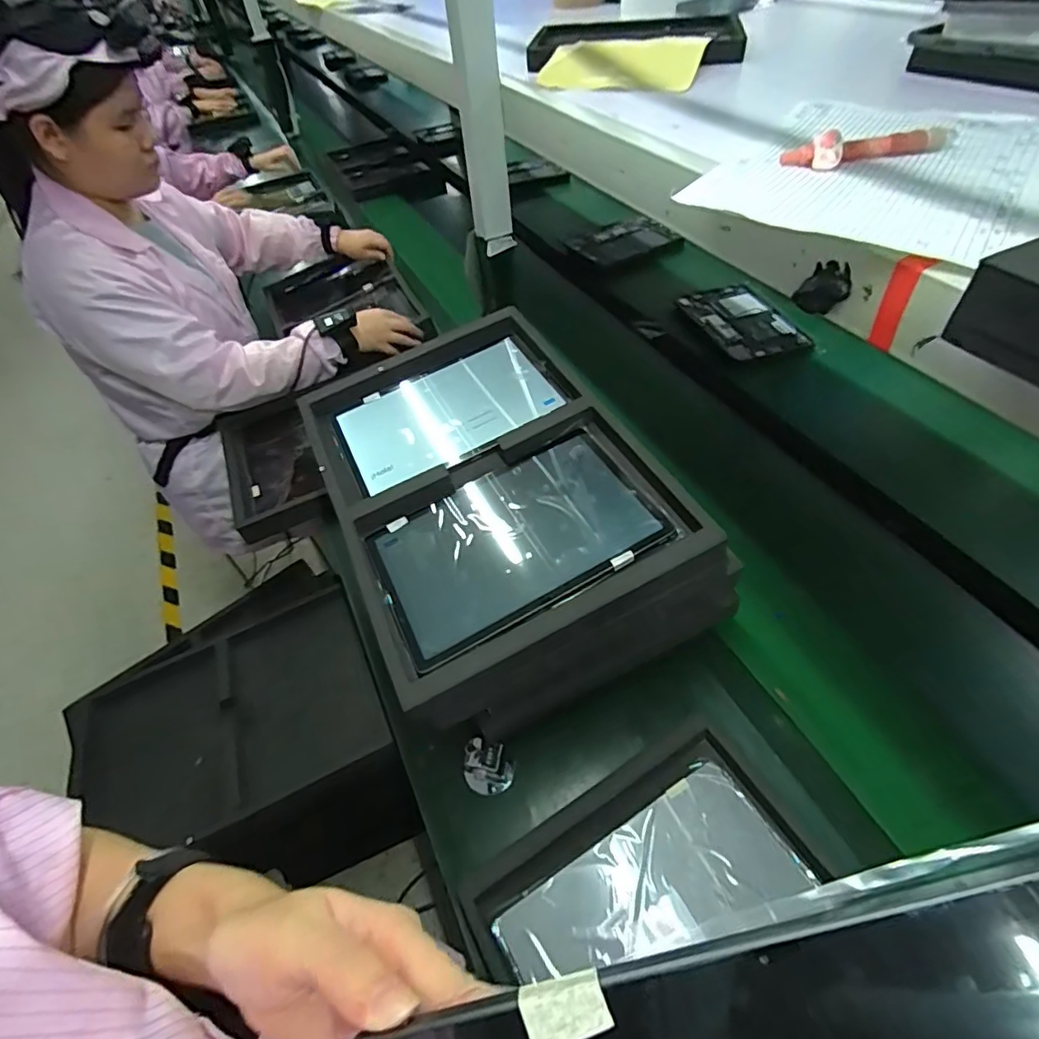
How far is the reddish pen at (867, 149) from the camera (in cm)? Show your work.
Edges: (778, 160), (948, 130)
Real span parallel to the image plane ≈ 12.7 cm
Span in the image = √((948 - 778)² + (160 - 130)²) = 173 px
Focal length ≈ 560 px
Depth = focal length · real span / span in the image = 560 · 12.7 / 173 = 41.1 cm
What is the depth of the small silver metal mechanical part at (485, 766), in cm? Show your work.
Edges: (481, 737), (481, 796)
Real span parallel to the image plane ≈ 6.1 cm
Span in the image = 796 - 737 = 59 px
Depth = focal length · real span / span in the image = 560 · 6.1 / 59 = 57.9 cm
